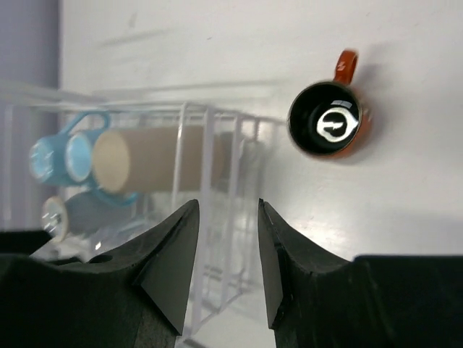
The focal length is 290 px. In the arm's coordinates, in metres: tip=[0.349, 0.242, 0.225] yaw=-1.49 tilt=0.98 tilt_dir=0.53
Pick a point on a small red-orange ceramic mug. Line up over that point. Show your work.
Small red-orange ceramic mug: pixel (328, 119)
Where the gripper would land: (334, 183)
Offset right in the picture: about -0.003 m
Offset up in the picture: about 0.070 m
Picture right, in the arm's axes = (cos(yaw), sin(yaw)) = (cos(-1.49), sin(-1.49)) = (0.081, -0.997)
Picture up, in the arm's axes = (-sin(yaw), cos(yaw)) = (0.997, 0.081)
Move = offset right * picture right + offset up * picture up = -0.003 * (0.081, -0.997) + 0.070 * (0.997, 0.081) = (0.070, 0.009) m
New position = tip + move = (0.349, 0.242) + (0.070, 0.009) = (0.419, 0.251) m
Distance to move = sqrt(0.070^2 + 0.009^2) = 0.071 m
Lined up to begin with (within 0.02 m)? 0.071 >= 0.02, so no
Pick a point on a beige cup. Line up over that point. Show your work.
Beige cup: pixel (134, 159)
Where the gripper would land: (334, 183)
Offset right in the picture: about -0.133 m
Offset up in the picture: about 0.026 m
Picture right, in the arm's axes = (cos(yaw), sin(yaw)) = (cos(-1.49), sin(-1.49)) = (0.081, -0.997)
Picture up, in the arm's axes = (-sin(yaw), cos(yaw)) = (0.997, 0.081)
Move = offset right * picture right + offset up * picture up = -0.133 * (0.081, -0.997) + 0.026 * (0.997, 0.081) = (0.015, 0.135) m
New position = tip + move = (0.349, 0.242) + (0.015, 0.135) = (0.364, 0.377) m
Distance to move = sqrt(0.015^2 + 0.135^2) = 0.136 m
Lined up to begin with (within 0.02 m)? 0.136 >= 0.02, so no
